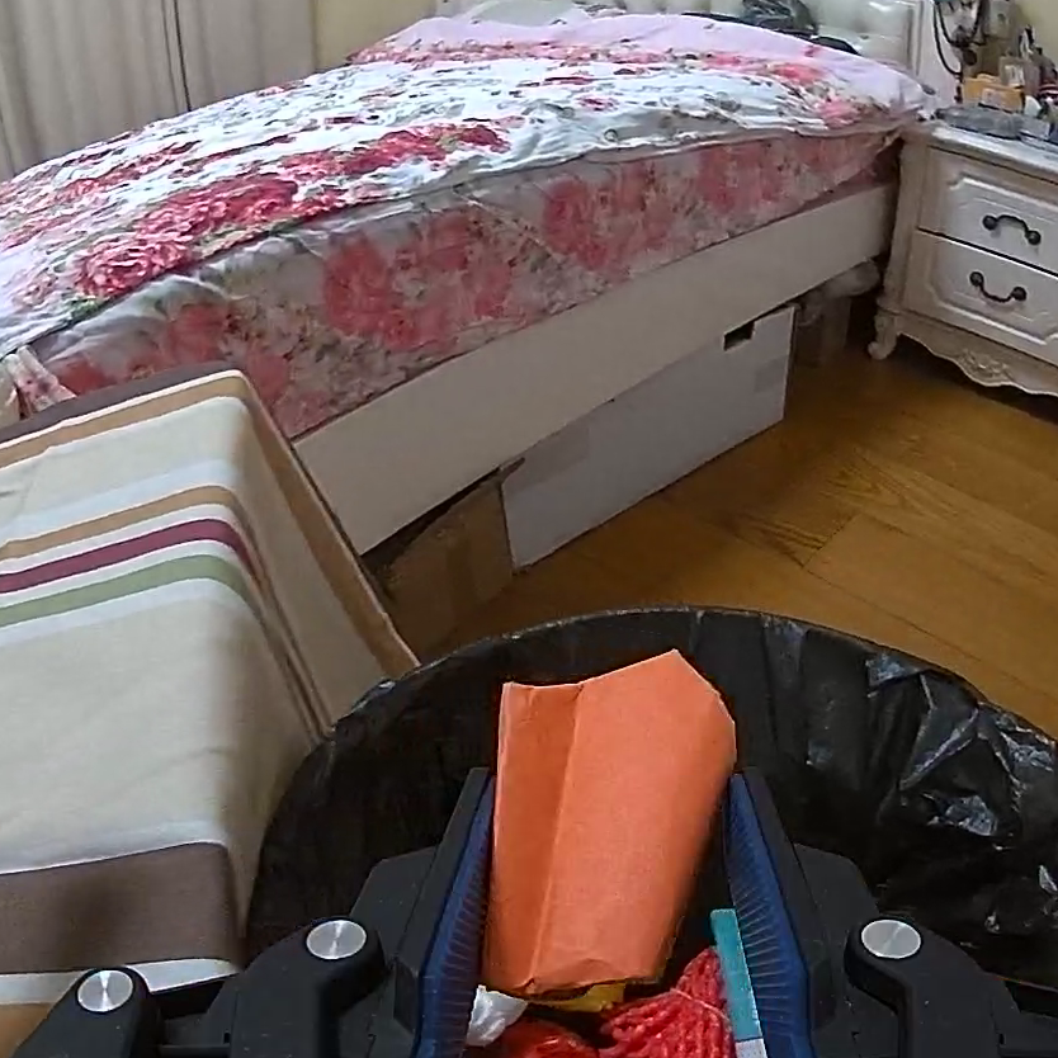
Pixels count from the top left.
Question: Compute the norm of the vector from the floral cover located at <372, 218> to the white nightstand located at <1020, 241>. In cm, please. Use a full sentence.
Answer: A straight line from the floral cover located at <372, 218> to the white nightstand located at <1020, 241> would be 126 centimeters long.

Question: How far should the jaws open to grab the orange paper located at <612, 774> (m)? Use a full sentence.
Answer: Measured across, the orange paper located at <612, 774> comes to 0.03 meters.

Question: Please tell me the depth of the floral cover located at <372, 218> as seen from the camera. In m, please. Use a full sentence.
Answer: The floral cover located at <372, 218> appears at a camera distance of 0.64 meters.

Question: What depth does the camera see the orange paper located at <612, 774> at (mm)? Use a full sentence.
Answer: Measured from the camera, the orange paper located at <612, 774> is 114 millimeters away.

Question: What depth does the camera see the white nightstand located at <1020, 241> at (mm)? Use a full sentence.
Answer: The white nightstand located at <1020, 241> sits 1284 millimeters from the camera.

